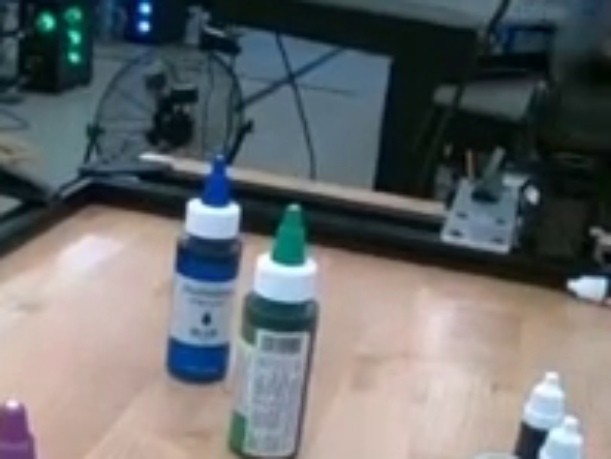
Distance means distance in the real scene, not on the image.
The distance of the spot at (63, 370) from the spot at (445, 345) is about 22.6 cm.
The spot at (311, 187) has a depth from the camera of 82.7 cm.
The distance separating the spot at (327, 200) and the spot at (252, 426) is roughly 37.0 cm.
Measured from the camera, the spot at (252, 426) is 43.8 cm away.
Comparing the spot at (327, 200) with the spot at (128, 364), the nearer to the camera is the spot at (128, 364).
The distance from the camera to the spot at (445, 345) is 59.7 cm.
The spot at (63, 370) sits 50.1 cm from the camera.
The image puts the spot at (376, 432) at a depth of 48.4 cm.
